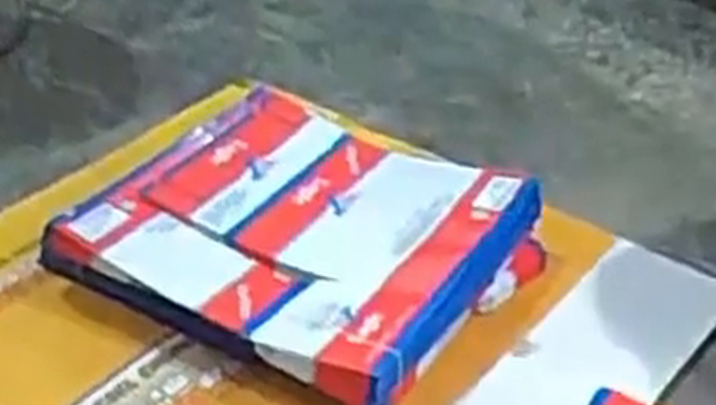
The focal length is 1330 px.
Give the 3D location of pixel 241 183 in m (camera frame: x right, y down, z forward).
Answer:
(-0.104, -0.017, 1.179)

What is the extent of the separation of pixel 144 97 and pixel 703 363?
24.85 inches

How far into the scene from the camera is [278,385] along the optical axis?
104.3cm

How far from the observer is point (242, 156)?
1210mm

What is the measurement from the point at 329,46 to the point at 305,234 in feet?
1.56

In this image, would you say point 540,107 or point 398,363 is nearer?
point 398,363

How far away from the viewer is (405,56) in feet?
5.08

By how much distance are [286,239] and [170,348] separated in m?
0.14

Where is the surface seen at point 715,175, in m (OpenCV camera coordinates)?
(0.374, -0.028, 1.429)

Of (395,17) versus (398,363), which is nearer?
(398,363)

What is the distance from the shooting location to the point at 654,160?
1425 millimetres

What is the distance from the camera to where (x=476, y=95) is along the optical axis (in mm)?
1504

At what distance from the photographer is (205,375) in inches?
41.53

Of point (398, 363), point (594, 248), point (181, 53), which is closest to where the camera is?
point (398, 363)

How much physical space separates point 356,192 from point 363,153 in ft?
0.20

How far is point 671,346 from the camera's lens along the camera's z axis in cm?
117.8

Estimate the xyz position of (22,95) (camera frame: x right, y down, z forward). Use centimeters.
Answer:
(-34.8, -11.1, 136.3)

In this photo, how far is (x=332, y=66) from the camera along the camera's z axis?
151.4cm

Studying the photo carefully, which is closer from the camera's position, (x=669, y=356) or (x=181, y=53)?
(x=669, y=356)

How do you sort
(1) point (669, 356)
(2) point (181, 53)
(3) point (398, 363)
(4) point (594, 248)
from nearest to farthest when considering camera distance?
(3) point (398, 363) < (1) point (669, 356) < (4) point (594, 248) < (2) point (181, 53)

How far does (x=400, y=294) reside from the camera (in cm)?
108.1

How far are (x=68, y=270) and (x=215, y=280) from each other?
12.7cm

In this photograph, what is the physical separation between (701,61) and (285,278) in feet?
2.50
